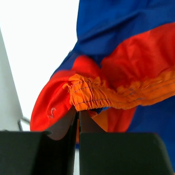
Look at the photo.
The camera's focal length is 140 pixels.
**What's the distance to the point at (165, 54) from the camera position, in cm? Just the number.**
20

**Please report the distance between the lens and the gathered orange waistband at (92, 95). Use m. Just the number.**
0.14

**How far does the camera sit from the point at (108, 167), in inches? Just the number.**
1

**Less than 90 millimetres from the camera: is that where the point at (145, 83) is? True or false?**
False.

